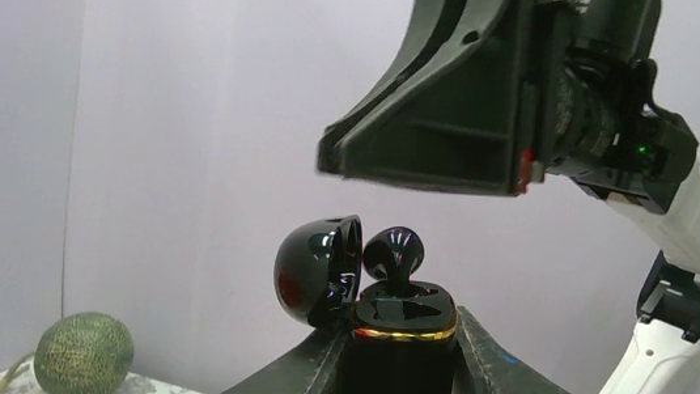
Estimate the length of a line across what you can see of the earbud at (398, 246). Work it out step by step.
Physical size ~ 1.5 cm
Opposite edges: (380, 279), (408, 228)
Size in pixels = sqrt((408 - 380)**2 + (279 - 228)**2) = 58 px
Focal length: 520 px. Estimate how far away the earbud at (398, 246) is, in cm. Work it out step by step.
Depth = focal length * physical size / size in pixels = 520 * 1.5 / 58 = 13.4 cm
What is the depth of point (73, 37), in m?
0.768
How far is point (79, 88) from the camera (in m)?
0.791
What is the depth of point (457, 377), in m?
0.094
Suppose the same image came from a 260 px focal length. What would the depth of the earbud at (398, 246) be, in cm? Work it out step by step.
Depth = focal length * physical size / size in pixels = 260 * 1.5 / 58 = 6.7 cm
